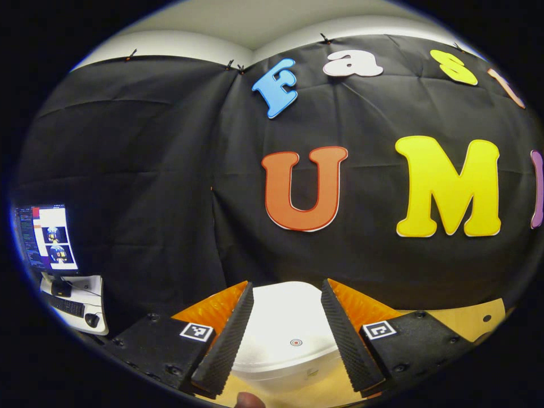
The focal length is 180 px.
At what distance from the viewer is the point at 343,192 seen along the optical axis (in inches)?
18.94

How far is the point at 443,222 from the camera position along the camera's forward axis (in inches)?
11.72

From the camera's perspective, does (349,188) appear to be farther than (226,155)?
No

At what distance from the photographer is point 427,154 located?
319mm

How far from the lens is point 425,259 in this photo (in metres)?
0.328

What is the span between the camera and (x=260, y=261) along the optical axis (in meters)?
0.687

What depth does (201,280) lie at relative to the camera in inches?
29.02

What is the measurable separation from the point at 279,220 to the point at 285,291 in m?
0.347

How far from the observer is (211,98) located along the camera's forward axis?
727mm

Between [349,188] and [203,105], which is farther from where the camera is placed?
[203,105]

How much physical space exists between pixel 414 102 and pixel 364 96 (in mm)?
164

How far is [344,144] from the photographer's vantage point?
0.474 meters

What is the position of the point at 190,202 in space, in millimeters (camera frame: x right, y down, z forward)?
(-355, -12, 726)

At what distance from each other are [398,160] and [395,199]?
0.120 meters

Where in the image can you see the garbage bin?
(292,340)

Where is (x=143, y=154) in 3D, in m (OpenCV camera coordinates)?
(-0.549, -0.237, 0.594)

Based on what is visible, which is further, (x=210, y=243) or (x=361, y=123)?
(x=210, y=243)

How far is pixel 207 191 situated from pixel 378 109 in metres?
0.750
